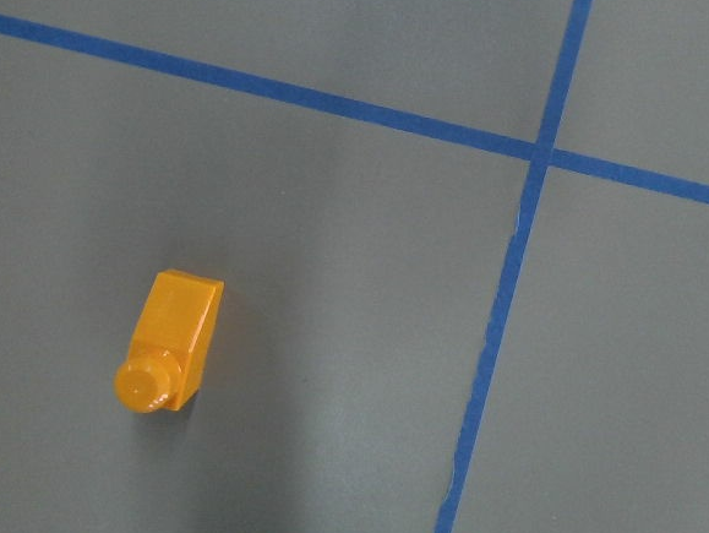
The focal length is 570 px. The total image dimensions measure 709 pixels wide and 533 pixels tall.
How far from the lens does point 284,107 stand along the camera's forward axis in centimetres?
30.7

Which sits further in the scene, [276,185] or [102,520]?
[102,520]

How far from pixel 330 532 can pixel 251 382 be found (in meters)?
0.10

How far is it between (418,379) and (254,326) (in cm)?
9.7

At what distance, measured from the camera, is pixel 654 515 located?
0.33m

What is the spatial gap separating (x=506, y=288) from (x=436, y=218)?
5.6 centimetres

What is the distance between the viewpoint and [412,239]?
314 mm

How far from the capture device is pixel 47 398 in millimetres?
324

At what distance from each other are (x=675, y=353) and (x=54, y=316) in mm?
351

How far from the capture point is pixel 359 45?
0.995 feet

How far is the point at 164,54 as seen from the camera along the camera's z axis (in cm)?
30.4

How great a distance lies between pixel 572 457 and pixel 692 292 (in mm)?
116

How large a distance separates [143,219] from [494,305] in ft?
0.66

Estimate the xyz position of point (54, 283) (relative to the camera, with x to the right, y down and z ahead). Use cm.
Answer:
(-16.6, 0.9, 31.7)

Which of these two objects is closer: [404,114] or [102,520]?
[404,114]

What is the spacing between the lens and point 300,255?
315mm

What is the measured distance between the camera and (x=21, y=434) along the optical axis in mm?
326

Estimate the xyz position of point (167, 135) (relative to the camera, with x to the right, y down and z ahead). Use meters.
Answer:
(-0.102, -0.071, 0.309)

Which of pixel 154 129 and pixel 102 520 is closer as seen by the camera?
pixel 154 129

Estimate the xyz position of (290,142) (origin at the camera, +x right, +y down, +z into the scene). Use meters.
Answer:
(-0.035, -0.068, 0.309)

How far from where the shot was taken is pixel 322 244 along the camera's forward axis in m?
0.31
